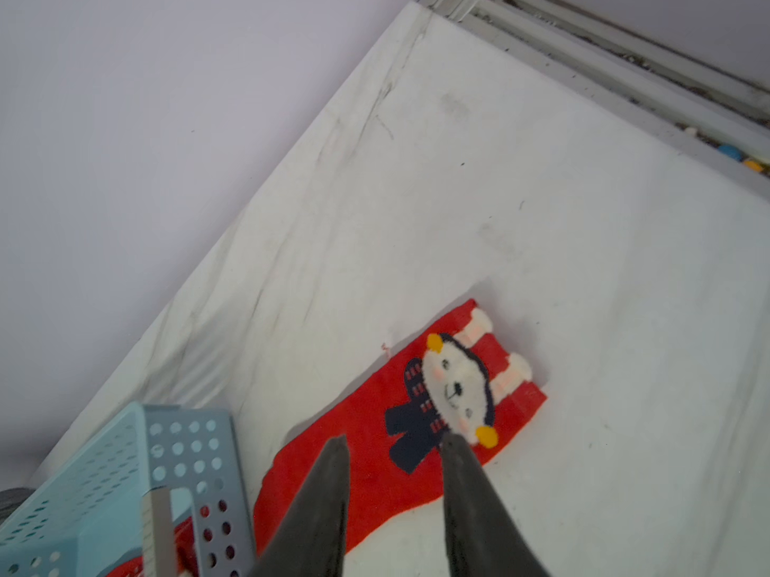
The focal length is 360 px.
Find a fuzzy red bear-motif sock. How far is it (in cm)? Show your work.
Pixel: (452, 384)
Edges: (343, 399), (428, 502)
Size in pixels = sqrt((428 - 343)**2 + (502 - 399)**2) = 134 px
Physical size ~ 8.5 cm
Distance from the camera = focal length * physical size / size in pixels = 360 * 8.5 / 134 = 22.8 cm
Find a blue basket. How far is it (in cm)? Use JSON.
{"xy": [74, 531], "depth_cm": 39.8}
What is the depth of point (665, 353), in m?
0.186
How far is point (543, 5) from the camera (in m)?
0.325
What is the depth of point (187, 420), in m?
0.285
